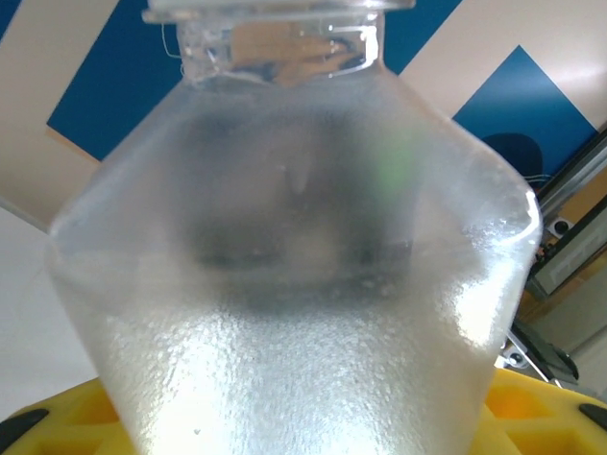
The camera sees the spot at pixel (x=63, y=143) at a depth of 65.5 centimetres.
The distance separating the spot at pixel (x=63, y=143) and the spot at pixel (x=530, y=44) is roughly 80.9 centimetres.
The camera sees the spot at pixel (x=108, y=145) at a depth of 66.0 centimetres.
